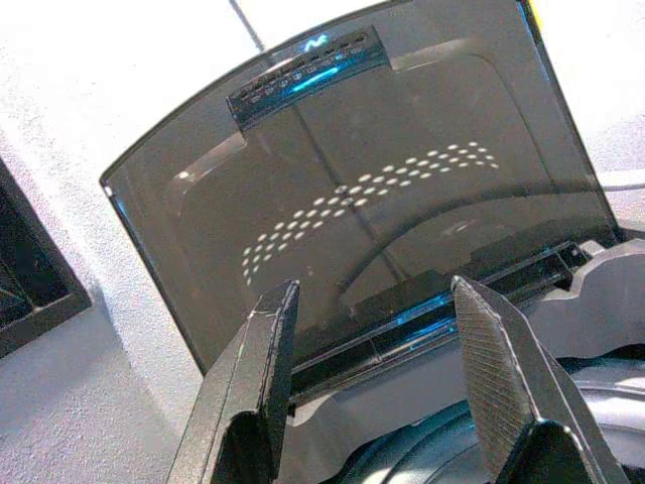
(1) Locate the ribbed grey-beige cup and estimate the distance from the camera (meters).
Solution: This photo doesn't show any ribbed grey-beige cup.
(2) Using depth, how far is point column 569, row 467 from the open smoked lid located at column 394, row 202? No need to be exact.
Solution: It comes to 0.33m.
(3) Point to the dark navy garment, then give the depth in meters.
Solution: No dark navy garment in view, so I can't say.
